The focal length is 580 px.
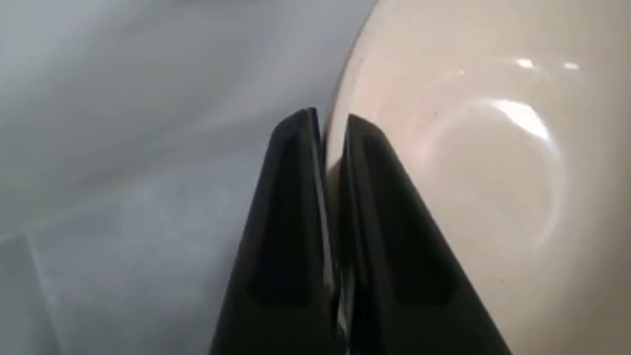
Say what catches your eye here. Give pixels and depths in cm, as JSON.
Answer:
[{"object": "large bowl", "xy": [603, 188], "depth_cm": 15.7}]

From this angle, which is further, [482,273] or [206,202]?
[206,202]

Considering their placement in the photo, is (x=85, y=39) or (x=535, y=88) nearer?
(x=535, y=88)

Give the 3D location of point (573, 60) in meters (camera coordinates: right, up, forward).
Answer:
(0.067, 0.031, 0.152)

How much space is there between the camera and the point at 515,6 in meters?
0.140

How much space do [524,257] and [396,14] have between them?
7.7cm

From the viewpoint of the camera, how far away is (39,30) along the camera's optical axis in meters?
0.231

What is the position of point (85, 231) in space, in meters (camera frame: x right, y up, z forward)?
(-0.306, -0.071, 0.746)

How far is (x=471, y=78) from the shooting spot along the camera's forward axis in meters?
0.151

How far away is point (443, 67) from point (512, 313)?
67 mm

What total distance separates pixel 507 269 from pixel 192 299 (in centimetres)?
65.9

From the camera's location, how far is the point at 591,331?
14.9cm

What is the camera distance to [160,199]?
0.758 meters

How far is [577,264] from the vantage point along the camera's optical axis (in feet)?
0.514

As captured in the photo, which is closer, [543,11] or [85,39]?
[543,11]

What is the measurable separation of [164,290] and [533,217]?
67.0 centimetres

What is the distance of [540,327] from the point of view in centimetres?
15.2

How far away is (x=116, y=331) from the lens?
75.1 centimetres
